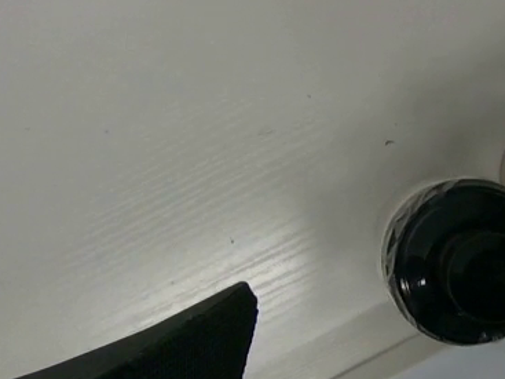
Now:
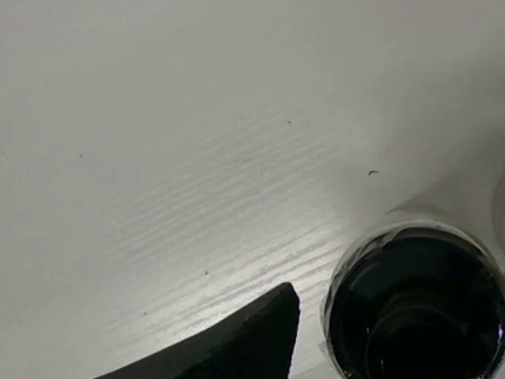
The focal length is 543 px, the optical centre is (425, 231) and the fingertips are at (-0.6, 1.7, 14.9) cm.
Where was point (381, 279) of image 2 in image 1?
[442, 221]
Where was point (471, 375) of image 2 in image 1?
out of view
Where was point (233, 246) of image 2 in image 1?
[259, 214]
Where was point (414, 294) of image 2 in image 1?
[473, 232]
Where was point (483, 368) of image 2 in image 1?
out of view
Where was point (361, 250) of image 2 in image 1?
[421, 197]
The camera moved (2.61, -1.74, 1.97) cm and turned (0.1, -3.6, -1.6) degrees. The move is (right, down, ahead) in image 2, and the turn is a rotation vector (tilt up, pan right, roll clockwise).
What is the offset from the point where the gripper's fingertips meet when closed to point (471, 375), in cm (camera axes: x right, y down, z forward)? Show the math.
Match in image 1: out of view, so can't triangulate
Estimated depth ≈ 14.2 cm
Right of the camera = (x - centre x) * depth / focal length = (471 - 425) * 14.2 / 543 = 1.2 cm
Down from the camera = (y - centre y) * depth / focal length = (375 - 231) * 14.2 / 543 = 3.8 cm
From the fingertips = (right, down, depth) - fingertips = (1.2, 3.8, 14.2) - (-0.6, 1.7, 14.9) = (1.8, 2.1, -0.7) cm
Would the fingertips close on that exact spot? yes
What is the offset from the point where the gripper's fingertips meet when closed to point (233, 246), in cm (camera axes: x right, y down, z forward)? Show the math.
Match in image 1: (259, 214)
Lens distortion: small
With the camera's turn undone = (259, 214) rotated by (-0.1, 3.6, 1.6) degrees = (296, 211)
Disparity in x = 296 - 233 = 63 px
Pixels from centre = 296 - 425 = -129 px
Depth = (focal length * move right - pixels from centre * move ahead) / disparity = (543 * 2.61 - (-129) * 1.97) / 63 = (1417.23 - (-254.13)) / 63 = 1671.36 / 63 = 26.5 cm
Right of the camera = (x - centre x) * depth / focal length = (233 - 425) * 26.5 / 543 = -9.4 cm
Down from the camera = (y - centre y) * depth / focal length = (246 - 231) * 26.5 / 543 = 0.7 cm
From the fingertips = (right, down, depth) - fingertips = (-9.4, 0.7, 26.5) - (-0.6, 1.7, 14.9) = (-8.8, -1.0, 11.6) cm
Would the fingertips close on that exact spot? no
